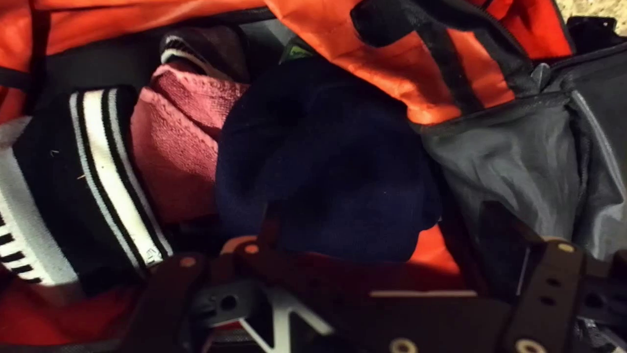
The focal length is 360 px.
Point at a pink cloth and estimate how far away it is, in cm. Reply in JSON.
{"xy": [186, 102], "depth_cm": 27.1}
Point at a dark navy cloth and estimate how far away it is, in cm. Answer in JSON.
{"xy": [323, 156], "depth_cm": 24.8}
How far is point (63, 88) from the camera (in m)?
0.316
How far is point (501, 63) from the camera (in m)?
0.212
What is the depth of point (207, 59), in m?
0.279
